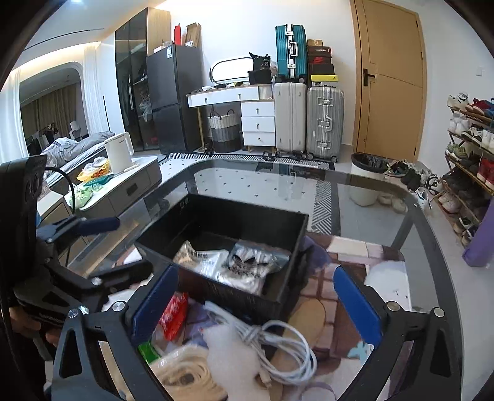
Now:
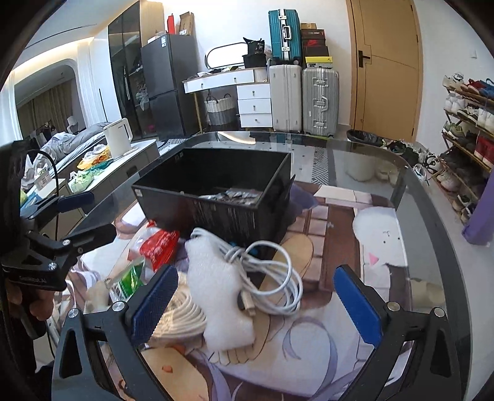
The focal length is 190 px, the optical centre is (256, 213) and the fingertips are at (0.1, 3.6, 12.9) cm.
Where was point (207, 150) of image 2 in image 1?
[214, 199]
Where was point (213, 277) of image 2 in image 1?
[232, 359]
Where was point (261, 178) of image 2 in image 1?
[274, 235]
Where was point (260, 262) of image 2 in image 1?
[275, 339]
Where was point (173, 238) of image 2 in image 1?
[183, 304]
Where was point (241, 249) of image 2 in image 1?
[258, 328]
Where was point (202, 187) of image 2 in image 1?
[209, 233]
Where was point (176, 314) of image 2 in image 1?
[195, 386]
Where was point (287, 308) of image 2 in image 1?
[301, 381]
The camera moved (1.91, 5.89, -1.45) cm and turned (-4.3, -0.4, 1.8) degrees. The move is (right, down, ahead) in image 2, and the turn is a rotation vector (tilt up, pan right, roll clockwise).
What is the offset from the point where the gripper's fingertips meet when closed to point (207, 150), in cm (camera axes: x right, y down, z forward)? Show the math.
Same point in image 1: (214, 199)
Lens distortion: too large to triangulate
Depth by eye ≈ 26.6 cm
Right of the camera ≈ -7.4 cm
Down from the camera ≈ -9.5 cm
Offset = (right, down, depth) − fingertips = (-7.4, -9.5, 26.6) − (0.1, 3.6, 12.9) = (-7.5, -13.1, 13.7) cm
If I closed now, would that point be between the fingertips? no
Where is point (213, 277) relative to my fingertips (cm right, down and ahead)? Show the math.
Same point in image 1: (232, 359)
Lens distortion: too large to triangulate
Depth by eye ≈ 12.7 cm
Right of the camera ≈ -3.1 cm
Down from the camera ≈ 4.5 cm
Offset = (right, down, depth) − fingertips = (-3.1, 4.5, 12.7) − (0.1, 3.6, 12.9) = (-3.2, 0.9, -0.2) cm
If I closed now, would that point be between the fingertips? maybe
